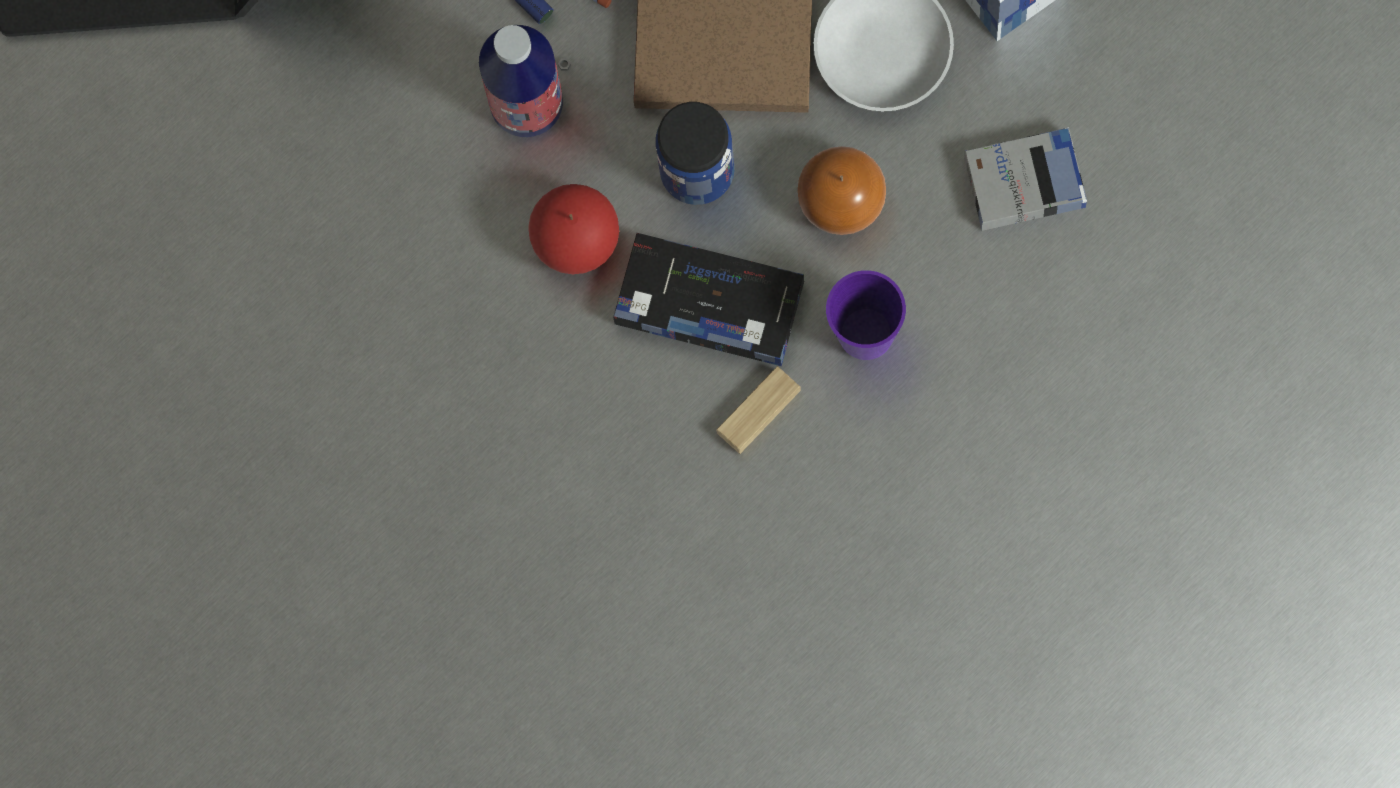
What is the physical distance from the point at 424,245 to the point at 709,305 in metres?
0.256

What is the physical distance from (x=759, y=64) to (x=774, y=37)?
27 millimetres

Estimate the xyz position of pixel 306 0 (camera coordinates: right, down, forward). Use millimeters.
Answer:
(-343, -343, 4510)

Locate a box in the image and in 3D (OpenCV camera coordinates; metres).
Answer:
[708,299], at (0.007, -0.081, 4.411)

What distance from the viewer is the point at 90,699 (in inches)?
172.50

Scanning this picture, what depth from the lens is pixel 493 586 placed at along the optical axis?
172.88 inches

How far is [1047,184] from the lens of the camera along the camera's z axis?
174.19 inches

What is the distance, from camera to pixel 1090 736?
4346 millimetres

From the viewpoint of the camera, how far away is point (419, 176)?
14.673ft

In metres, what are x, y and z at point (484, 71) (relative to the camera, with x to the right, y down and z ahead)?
(-0.181, -0.271, 4.354)

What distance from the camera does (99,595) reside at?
173.26 inches

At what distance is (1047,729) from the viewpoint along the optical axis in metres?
4.349

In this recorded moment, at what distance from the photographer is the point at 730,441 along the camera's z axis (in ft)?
14.416

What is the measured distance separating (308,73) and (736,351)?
0.451 m

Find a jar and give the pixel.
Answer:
(695,153)

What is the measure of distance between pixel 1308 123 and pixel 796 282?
465 millimetres
